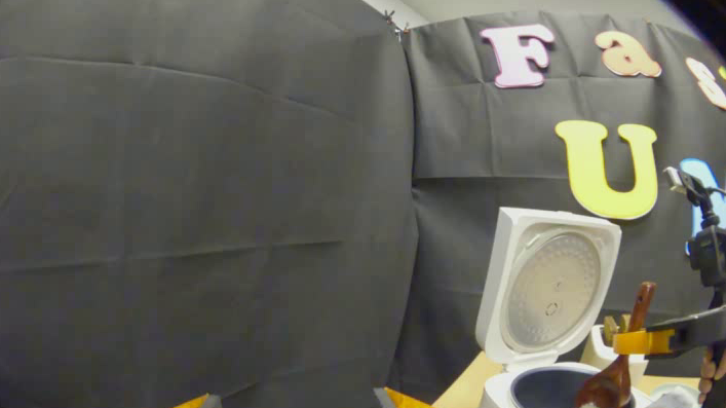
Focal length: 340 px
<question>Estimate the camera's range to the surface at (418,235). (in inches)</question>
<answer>46.4</answer>
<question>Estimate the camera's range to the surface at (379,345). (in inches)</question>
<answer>39.2</answer>
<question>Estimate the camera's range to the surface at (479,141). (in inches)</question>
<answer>43.3</answer>
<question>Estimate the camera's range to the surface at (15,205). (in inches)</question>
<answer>11.7</answer>
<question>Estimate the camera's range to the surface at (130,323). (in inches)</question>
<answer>17.1</answer>
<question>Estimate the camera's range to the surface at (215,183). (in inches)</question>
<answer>23.9</answer>
